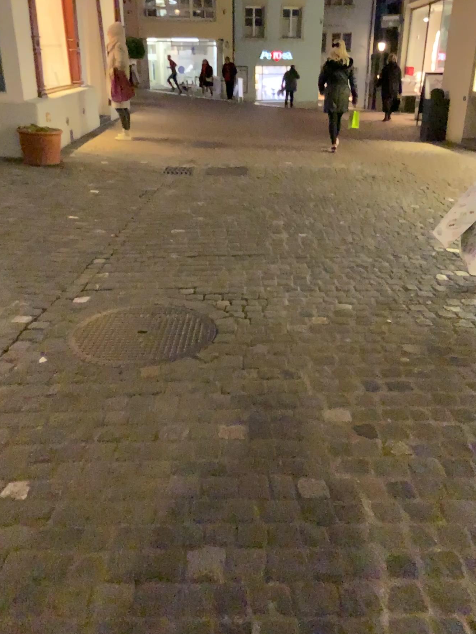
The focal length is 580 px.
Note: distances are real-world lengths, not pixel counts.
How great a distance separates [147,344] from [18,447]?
2.83ft

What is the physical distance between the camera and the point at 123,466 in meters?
1.94

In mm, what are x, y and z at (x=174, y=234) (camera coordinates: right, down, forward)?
(-496, -645, 4499)

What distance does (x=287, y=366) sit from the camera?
2.55m

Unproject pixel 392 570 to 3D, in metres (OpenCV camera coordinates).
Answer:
(0.41, 0.67, 1.53)

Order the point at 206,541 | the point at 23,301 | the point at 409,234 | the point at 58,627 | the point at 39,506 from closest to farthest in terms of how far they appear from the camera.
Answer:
the point at 58,627
the point at 206,541
the point at 39,506
the point at 23,301
the point at 409,234

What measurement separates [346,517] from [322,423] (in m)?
0.49

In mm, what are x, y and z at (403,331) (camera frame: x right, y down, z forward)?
(827, 72, 2872)

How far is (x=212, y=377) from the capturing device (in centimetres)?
248

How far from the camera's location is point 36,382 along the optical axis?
8.04 ft

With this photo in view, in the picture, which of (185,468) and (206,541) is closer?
(206,541)

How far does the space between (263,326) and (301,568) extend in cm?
154

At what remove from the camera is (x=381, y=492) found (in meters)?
1.81

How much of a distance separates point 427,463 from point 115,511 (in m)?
1.03

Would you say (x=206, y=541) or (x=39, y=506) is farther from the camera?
(x=39, y=506)

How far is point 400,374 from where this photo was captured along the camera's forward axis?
2.47 meters

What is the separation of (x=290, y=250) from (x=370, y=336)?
57.8 inches

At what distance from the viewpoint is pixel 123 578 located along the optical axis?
151cm

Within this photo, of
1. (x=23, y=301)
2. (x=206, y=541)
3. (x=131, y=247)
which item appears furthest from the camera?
(x=131, y=247)

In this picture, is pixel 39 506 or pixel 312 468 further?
pixel 312 468

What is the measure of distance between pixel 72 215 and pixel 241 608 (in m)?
4.08

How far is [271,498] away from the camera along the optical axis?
5.87 ft

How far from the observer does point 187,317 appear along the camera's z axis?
10.0 feet
